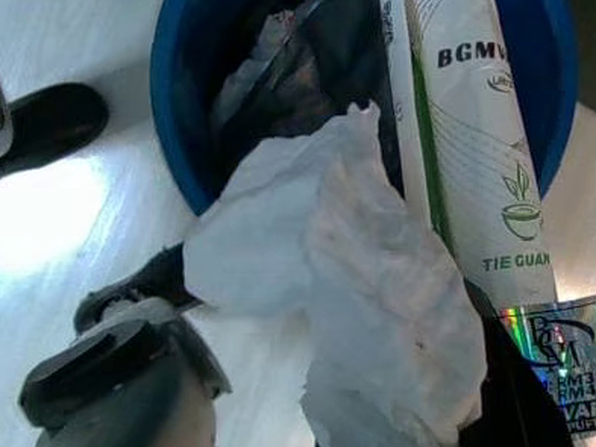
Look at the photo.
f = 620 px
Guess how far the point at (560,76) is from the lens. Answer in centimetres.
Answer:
43.1cm
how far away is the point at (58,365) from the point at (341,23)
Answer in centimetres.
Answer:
32.8cm
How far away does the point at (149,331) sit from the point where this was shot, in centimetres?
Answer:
31.4cm
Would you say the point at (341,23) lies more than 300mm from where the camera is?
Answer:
yep
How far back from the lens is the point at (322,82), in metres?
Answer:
0.507m
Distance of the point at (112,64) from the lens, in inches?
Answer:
25.4in
